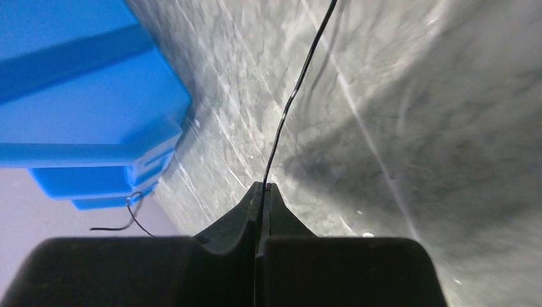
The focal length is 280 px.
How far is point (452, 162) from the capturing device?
0.082 metres

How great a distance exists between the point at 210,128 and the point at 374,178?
12.5cm

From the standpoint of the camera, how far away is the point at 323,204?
0.146m

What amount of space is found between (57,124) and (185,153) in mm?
135

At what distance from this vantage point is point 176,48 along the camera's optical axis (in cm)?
16.9

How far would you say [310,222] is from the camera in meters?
0.166

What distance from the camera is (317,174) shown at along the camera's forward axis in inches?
5.31

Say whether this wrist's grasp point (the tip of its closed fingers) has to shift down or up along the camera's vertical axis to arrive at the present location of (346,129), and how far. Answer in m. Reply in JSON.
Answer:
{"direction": "up", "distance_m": 0.027}

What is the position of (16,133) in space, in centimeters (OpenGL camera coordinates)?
(-12.6, 0.9, -13.3)

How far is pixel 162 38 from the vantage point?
0.175 meters

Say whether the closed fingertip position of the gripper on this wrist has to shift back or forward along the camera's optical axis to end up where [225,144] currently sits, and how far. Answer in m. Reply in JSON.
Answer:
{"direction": "forward", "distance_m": 0.045}

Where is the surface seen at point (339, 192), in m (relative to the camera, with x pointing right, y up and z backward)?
(0.030, -0.019, -0.130)

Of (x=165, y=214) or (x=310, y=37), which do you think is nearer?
(x=310, y=37)

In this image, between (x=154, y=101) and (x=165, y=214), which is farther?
(x=165, y=214)

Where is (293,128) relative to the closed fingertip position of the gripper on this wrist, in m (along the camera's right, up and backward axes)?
(0.014, 0.029, 0.020)

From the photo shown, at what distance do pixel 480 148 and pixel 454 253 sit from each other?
47 mm

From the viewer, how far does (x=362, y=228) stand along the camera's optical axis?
0.132m

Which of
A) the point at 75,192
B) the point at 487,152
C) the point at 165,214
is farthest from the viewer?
the point at 165,214

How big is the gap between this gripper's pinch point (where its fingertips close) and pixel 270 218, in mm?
58

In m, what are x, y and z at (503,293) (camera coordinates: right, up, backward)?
(0.078, -0.048, -0.094)

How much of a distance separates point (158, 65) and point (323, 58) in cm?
13.0

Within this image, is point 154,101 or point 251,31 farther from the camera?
point 154,101

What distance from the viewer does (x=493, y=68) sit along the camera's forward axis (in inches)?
2.48

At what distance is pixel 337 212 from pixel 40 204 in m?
0.740

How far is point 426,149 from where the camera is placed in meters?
0.086

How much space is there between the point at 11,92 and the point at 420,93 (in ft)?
0.598

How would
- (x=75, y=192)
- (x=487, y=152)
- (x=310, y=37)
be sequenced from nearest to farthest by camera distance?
(x=487, y=152) < (x=310, y=37) < (x=75, y=192)
